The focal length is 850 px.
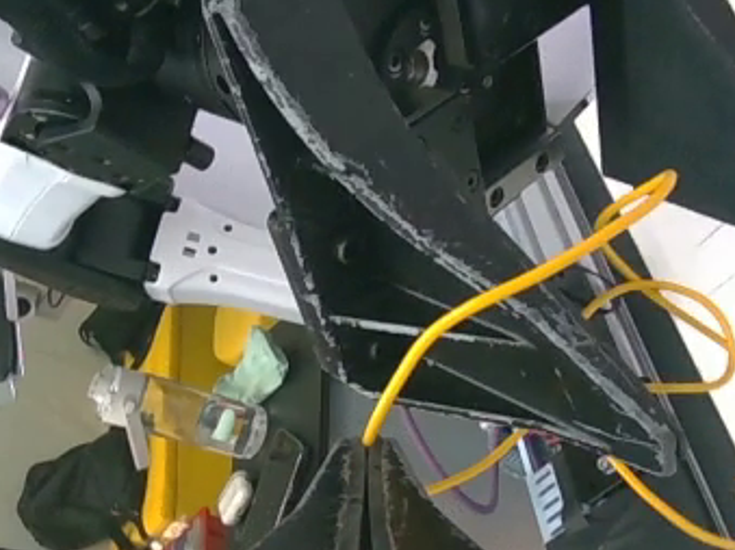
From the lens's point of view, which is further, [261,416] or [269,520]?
[261,416]

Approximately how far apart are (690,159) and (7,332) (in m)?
0.693

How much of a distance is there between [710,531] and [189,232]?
1.228ft

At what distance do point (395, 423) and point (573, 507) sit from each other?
266 mm

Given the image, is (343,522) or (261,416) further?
(261,416)

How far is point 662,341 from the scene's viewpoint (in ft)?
1.942

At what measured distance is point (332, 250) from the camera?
190mm

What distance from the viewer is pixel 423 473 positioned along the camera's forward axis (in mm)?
764

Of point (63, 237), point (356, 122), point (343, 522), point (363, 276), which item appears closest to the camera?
point (343, 522)

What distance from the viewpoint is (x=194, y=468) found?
257.9cm

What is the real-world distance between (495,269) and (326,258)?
0.138 feet

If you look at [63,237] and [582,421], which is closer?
[582,421]

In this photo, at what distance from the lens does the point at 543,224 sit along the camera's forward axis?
0.749 meters

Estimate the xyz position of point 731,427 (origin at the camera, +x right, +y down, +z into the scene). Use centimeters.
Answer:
(22.9, 9.6, 52.0)

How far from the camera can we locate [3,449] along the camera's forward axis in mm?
2773

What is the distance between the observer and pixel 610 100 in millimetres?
235

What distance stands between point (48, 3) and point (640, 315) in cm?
49.1

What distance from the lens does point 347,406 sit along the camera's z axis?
35.77 inches

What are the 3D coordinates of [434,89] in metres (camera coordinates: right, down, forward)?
(0.016, -0.044, 0.207)

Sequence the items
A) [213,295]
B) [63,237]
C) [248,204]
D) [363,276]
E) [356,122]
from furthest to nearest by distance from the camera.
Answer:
[248,204], [213,295], [63,237], [363,276], [356,122]

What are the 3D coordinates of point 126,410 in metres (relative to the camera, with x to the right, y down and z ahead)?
(-0.263, 0.149, 0.918)

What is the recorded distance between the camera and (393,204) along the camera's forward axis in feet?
0.531

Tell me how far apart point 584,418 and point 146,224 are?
41.4 centimetres
